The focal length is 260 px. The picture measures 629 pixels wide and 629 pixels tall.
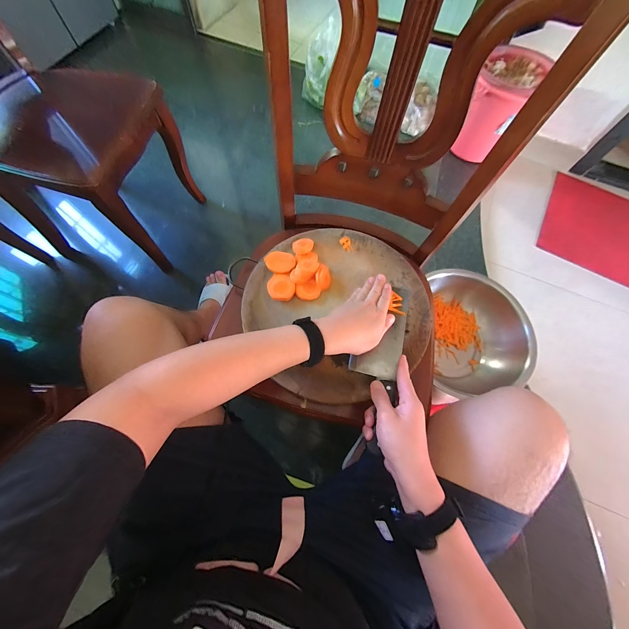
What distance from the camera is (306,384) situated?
0.43 m

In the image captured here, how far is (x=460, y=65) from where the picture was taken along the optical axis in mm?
336

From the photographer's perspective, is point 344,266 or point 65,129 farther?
point 65,129

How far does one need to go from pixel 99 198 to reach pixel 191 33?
2118mm

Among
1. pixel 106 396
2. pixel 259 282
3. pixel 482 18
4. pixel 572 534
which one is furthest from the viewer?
pixel 572 534

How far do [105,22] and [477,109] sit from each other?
7.883 ft

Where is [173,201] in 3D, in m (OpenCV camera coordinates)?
(-0.607, -0.487, 1.139)

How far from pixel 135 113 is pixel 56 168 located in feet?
1.83

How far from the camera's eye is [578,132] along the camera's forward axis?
1.36 metres

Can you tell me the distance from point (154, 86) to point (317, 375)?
963mm

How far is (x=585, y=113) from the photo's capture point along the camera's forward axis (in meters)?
1.32

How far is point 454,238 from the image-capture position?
45.24 inches

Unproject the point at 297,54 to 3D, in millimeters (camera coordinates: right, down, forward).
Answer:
(-112, -1721, 1748)

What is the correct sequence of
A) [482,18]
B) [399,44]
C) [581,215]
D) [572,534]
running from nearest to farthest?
1. [482,18]
2. [399,44]
3. [572,534]
4. [581,215]

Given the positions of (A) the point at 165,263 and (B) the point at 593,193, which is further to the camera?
(B) the point at 593,193

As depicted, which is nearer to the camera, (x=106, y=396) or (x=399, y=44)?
(x=106, y=396)

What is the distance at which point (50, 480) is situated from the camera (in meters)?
0.19

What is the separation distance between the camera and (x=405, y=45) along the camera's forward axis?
34.0cm

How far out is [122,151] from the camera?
27.06 inches

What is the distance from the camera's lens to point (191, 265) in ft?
3.54

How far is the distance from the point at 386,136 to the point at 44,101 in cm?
114.9

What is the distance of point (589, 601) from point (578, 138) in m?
1.93

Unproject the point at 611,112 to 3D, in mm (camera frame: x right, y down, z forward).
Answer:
(1405, -958, 1252)
